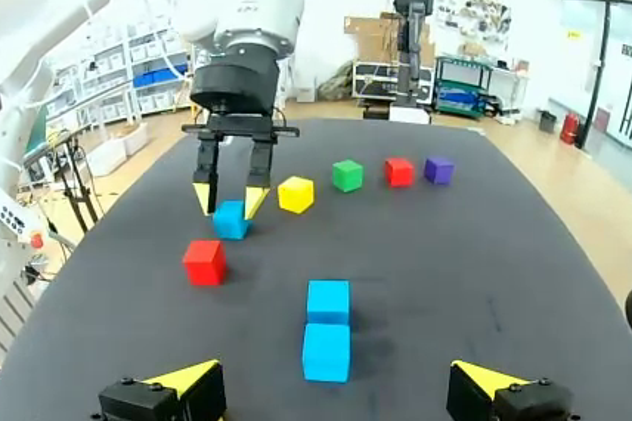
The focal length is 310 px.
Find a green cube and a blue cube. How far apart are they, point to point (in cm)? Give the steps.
Green cube: at (346, 172), depth ≈ 38.9 cm
Blue cube: at (327, 344), depth ≈ 19.7 cm
Difference across the image ≈ 16.5 cm
Depth difference = 38.9 − 19.7 = 19.2 cm
Straight-line distance = √(difference across the image² + depth difference²) = √(16.5² + 19.2²) = 25.3 cm
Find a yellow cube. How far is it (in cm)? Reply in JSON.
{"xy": [297, 192], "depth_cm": 34.8}
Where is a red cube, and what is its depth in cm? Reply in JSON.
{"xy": [205, 260], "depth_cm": 25.4}
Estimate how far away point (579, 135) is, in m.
3.300
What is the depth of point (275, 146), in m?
0.523
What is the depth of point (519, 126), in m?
3.582
